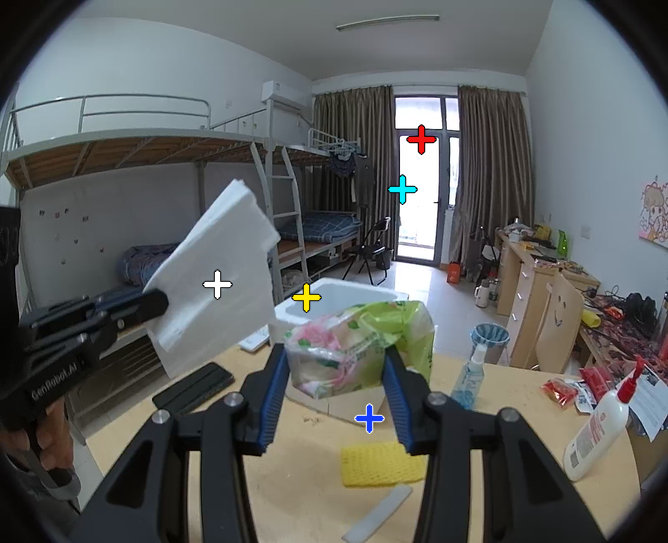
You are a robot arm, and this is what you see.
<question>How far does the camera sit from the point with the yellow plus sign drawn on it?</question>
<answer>429 mm</answer>
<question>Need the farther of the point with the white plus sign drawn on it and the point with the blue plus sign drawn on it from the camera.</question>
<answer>the point with the blue plus sign drawn on it</answer>
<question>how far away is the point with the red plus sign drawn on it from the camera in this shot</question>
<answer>3191 mm</answer>
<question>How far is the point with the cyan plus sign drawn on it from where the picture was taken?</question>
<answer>3560 mm</answer>
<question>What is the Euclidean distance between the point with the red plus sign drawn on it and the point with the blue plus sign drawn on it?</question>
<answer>3880 mm</answer>
